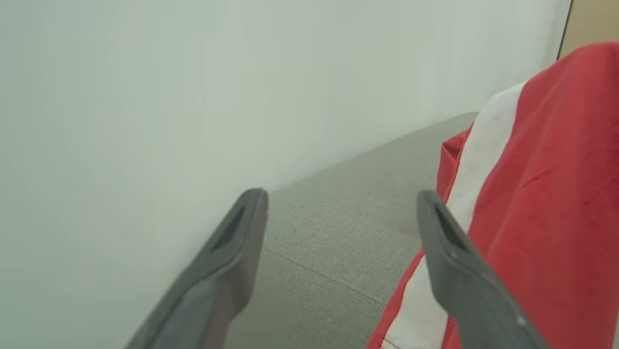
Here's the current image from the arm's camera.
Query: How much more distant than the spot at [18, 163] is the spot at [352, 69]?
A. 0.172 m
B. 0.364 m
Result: B
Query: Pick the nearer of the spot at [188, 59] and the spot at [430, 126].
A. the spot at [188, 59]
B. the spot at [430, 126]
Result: A
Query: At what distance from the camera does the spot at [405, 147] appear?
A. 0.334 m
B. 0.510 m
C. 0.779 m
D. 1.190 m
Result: C
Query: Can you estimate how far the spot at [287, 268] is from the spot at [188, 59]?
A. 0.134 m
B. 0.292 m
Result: B
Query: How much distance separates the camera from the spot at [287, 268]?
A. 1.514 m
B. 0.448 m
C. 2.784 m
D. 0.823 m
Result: B
